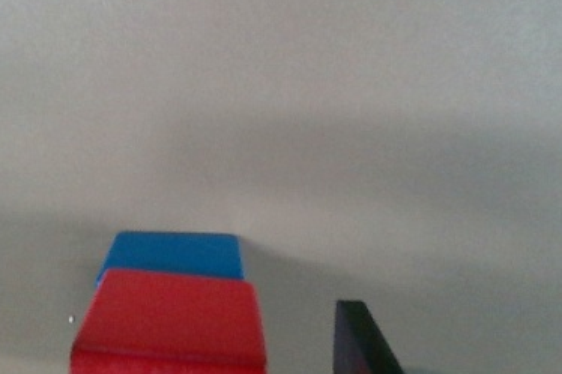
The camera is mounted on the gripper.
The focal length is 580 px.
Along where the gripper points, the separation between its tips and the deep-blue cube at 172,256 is 5.2 cm.
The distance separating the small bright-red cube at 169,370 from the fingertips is 1.9 cm.
